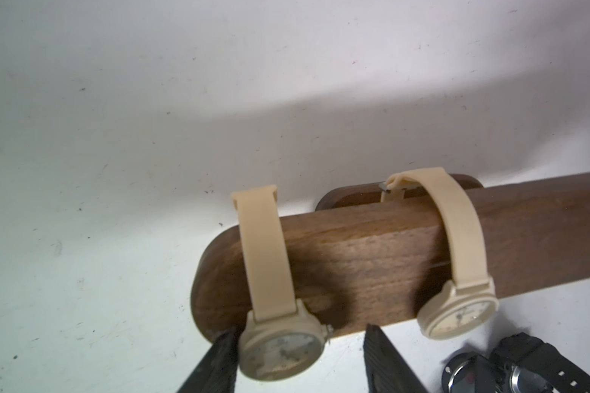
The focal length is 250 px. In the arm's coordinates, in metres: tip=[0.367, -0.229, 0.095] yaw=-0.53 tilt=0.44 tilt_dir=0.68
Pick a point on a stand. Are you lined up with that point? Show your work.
Stand: pixel (369, 262)
Going straight down, the gripper lands at: (304, 339)
Error right in the picture ≈ 0.025 m
Error up in the picture ≈ 0.027 m
Picture right, in the arm's axes = (cos(yaw), sin(yaw)) = (cos(-0.53), sin(-0.53)) = (0.863, -0.506)
Picture up, in the arm's axes = (-sin(yaw), cos(yaw)) = (0.506, 0.863)
Move = error right × picture right + error up × picture up = 0.025 × (0.863, -0.506) + 0.027 × (0.506, 0.863) = (0.035, 0.011) m
Target = tip + move = (0.367, -0.229) + (0.035, 0.011) = (0.402, -0.218) m
Length of the move = √(0.035² + 0.011²) = 0.037 m
Lined up (within 0.02 m)? 0.037 ≥ 0.02, so no
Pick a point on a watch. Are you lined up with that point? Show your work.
Watch: pixel (281, 350)
Going straight down, the gripper lands at: (304, 339)
Error right in the picture ≈ -0.010 m
Error up in the picture ≈ 0.003 m
Picture right, in the arm's axes = (cos(yaw), sin(yaw)) = (cos(-0.53), sin(-0.53)) = (0.863, -0.506)
Picture up, in the arm's axes = (-sin(yaw), cos(yaw)) = (0.506, 0.863)
Move = error right × picture right + error up × picture up = -0.010 × (0.863, -0.506) + 0.003 × (0.506, 0.863) = (-0.007, 0.008) m
Target = tip + move = (0.367, -0.229) + (-0.007, 0.008) = (0.360, -0.221) m
Length of the move = √((-0.007)² + 0.008²) = 0.011 m
Lined up (within 0.02 m)? 0.011 < 0.02, so yes
